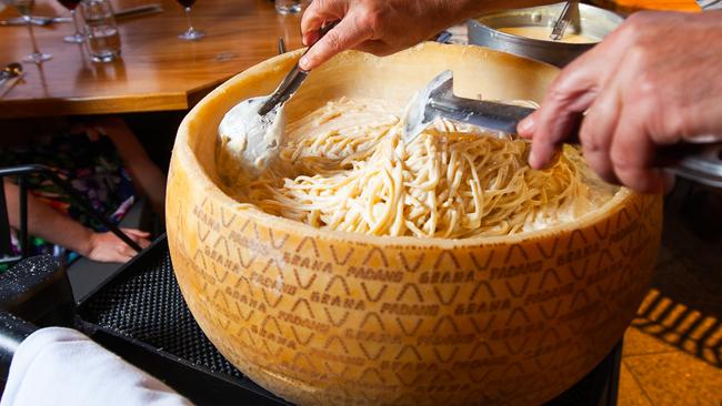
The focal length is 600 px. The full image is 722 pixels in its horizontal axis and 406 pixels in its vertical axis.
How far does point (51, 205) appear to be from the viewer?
1.78 m

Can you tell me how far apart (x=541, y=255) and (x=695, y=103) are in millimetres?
197

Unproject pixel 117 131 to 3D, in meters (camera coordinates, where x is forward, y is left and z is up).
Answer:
(2.07, 0.84, 0.25)

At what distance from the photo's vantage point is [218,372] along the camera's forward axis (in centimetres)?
77

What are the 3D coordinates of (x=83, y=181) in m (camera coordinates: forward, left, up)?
(1.90, 0.88, 0.07)

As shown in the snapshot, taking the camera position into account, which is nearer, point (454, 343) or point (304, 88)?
point (454, 343)

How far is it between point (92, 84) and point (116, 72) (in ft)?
0.38

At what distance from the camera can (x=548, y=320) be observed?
0.61m

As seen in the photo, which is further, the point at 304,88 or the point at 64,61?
the point at 64,61

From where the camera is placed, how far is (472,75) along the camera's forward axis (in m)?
1.03

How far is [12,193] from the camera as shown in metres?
1.70

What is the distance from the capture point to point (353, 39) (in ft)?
3.10

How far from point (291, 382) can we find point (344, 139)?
16.4 inches

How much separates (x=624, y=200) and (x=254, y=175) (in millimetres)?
503

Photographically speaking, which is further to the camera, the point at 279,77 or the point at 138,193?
the point at 138,193

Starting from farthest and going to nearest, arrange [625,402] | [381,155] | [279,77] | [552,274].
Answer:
[625,402]
[279,77]
[381,155]
[552,274]

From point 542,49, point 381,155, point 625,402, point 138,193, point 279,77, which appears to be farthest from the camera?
point 138,193

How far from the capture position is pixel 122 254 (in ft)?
5.64

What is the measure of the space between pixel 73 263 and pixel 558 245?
1.49 metres

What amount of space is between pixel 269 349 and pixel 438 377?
0.60 ft

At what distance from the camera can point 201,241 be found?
654 mm

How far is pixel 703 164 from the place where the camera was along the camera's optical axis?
0.49m

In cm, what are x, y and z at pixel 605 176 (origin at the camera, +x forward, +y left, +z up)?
(57, -23, 2)
